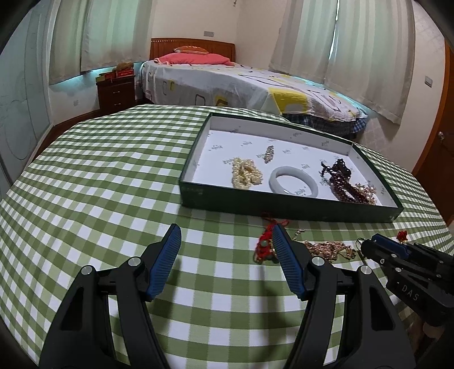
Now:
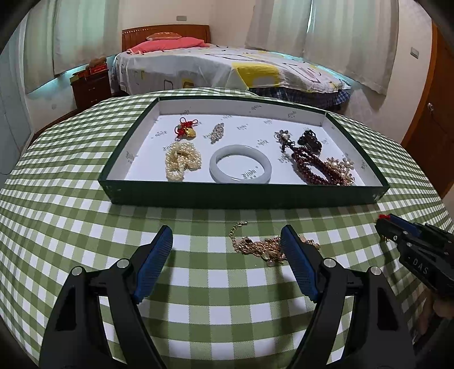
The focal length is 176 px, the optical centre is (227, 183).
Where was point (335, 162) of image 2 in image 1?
[362, 187]
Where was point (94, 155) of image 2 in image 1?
[148, 157]
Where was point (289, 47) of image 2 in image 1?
[311, 73]
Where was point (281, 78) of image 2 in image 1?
[309, 106]
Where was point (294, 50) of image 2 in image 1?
[316, 77]
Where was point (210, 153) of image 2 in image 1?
[268, 171]
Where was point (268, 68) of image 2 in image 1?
[299, 96]
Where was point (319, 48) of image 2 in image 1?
[340, 75]
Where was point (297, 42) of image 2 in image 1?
[319, 68]
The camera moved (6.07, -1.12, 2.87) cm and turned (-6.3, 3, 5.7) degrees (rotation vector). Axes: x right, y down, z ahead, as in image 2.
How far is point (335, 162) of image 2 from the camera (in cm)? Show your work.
In image 1: (362, 187)
Lens distortion: too large to triangulate
Estimated depth ≈ 20.7 cm
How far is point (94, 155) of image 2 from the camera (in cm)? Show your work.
In image 1: (148, 157)
Lens distortion: too large to triangulate
Estimated depth ≈ 20.1 cm
